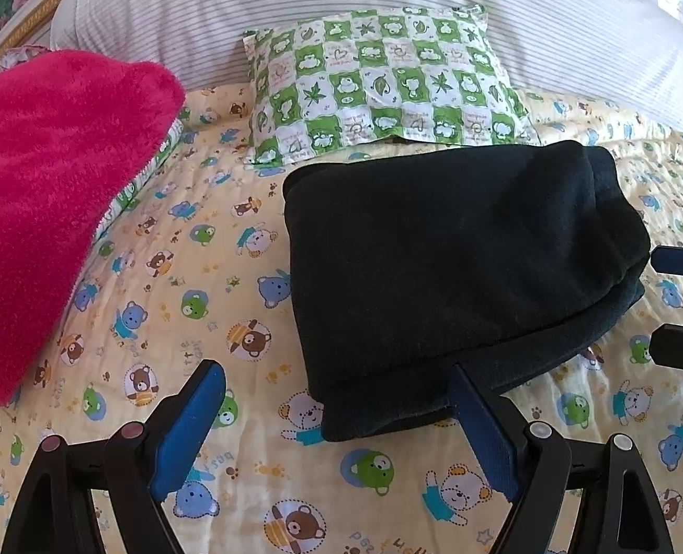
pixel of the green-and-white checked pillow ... (385, 82)
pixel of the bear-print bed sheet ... (249, 458)
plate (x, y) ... Plate not found
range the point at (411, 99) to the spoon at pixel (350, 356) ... No spoon visible
